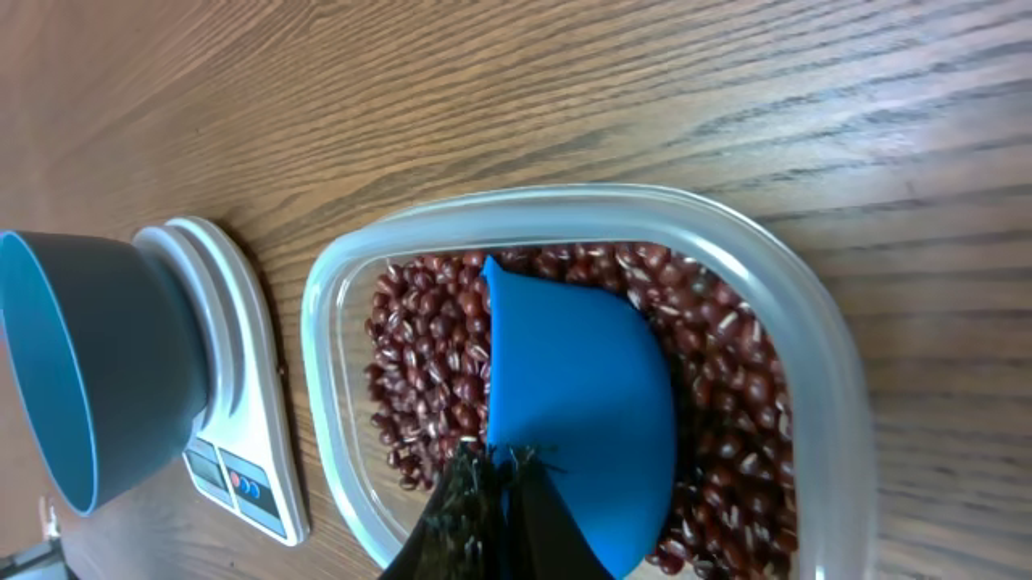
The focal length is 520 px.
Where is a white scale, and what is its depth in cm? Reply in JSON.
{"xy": [237, 456], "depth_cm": 35.6}
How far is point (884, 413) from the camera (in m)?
0.142
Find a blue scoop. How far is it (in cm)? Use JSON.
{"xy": [582, 397], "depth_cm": 11.3}
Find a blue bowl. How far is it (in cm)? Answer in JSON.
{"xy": [105, 343], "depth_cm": 25.6}
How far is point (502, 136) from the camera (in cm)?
20.3
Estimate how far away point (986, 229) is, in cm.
12.4
